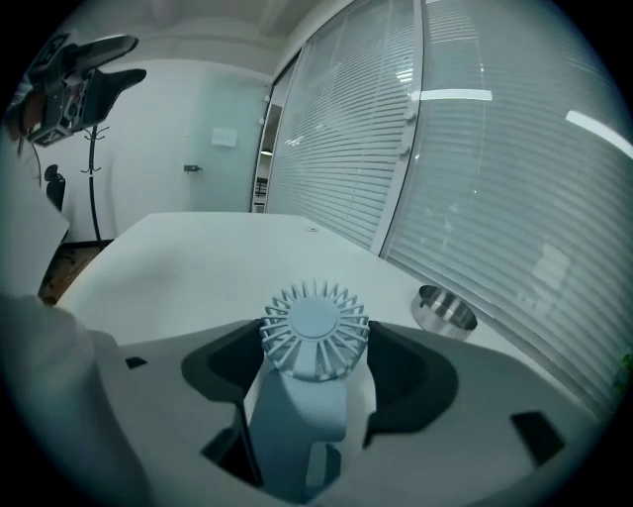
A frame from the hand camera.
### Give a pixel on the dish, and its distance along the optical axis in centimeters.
(446, 310), 18.8 centimeters

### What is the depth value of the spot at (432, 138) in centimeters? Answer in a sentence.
Its depth is about 24.8 centimeters.

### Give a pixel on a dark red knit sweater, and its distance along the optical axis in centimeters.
I can't spot any dark red knit sweater.

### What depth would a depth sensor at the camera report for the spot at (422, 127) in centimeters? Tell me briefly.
About 26.0 centimeters from the camera.

